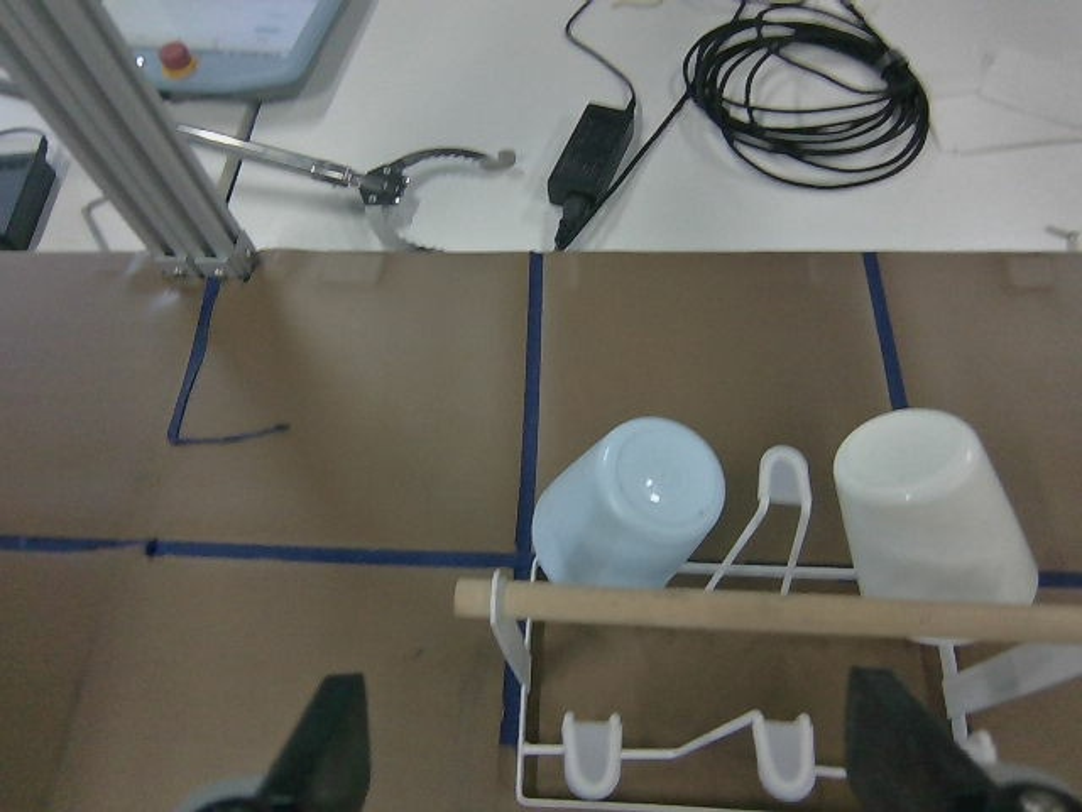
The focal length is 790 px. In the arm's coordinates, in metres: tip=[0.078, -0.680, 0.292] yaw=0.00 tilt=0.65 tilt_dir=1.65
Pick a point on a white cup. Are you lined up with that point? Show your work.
White cup: at (617, 523)
Spot straight below the gripper: (611, 801)
Offset right in the picture ≈ 0.009 m
Offset up in the picture ≈ 0.088 m
Picture right, in the arm's axes = (cos(yaw), sin(yaw)) = (cos(0.00), sin(0.00)) = (1.000, 0.000)
Picture up, in the arm's axes = (-sin(yaw), cos(yaw)) = (0.000, 1.000)
Move = offset right · picture right + offset up · picture up = 0.009 · (1.000, 0.000) + 0.088 · (0.000, 1.000) = (0.009, 0.088) m
Goal = tip + move = (0.078, -0.680) + (0.009, 0.088) = (0.087, -0.592) m
Distance to move = √(0.009² + 0.088²) = 0.088 m
Lined up (within 0.02 m)? 0.088 ≥ 0.02, so no
